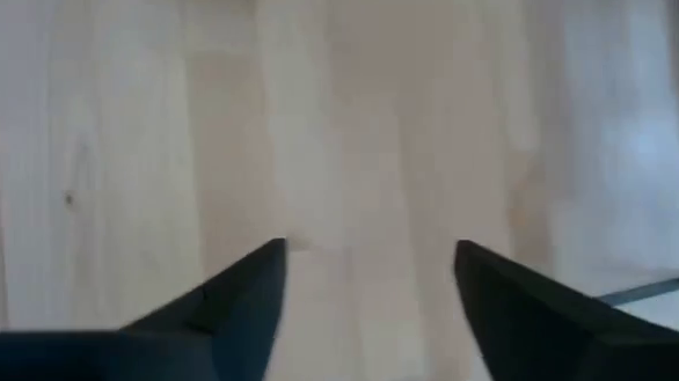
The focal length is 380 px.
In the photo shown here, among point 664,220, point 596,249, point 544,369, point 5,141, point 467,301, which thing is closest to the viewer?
point 544,369

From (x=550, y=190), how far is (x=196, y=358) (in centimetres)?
33.9

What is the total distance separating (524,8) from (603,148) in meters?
0.149

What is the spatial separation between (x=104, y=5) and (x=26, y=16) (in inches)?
1.50

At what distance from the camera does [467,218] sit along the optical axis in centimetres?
28.9

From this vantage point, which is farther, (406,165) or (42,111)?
(406,165)

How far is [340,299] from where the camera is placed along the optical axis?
0.813 feet

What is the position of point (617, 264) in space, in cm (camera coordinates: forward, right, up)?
(34.5, 25.8, -6.9)

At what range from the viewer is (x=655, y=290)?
361mm

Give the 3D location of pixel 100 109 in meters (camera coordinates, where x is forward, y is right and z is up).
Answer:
(0.208, -0.133, 0.045)

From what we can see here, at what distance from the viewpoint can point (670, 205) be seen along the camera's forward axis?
380 mm

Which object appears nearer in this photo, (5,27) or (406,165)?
(5,27)

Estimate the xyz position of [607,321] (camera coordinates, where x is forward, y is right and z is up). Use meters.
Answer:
(0.063, 0.045, -0.022)

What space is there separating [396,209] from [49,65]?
0.732ft

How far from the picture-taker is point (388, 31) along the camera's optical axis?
0.278 metres

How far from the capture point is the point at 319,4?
0.853 ft

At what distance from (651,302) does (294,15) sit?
16.31 inches

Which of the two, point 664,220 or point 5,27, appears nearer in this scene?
point 5,27

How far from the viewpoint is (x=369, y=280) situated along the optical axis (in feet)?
0.841

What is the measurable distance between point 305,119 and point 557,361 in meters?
0.209

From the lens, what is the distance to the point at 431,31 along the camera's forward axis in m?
0.291

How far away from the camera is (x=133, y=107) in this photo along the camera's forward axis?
214 mm

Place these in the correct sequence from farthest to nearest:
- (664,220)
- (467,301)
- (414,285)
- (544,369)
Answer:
(664,220) > (414,285) > (467,301) > (544,369)
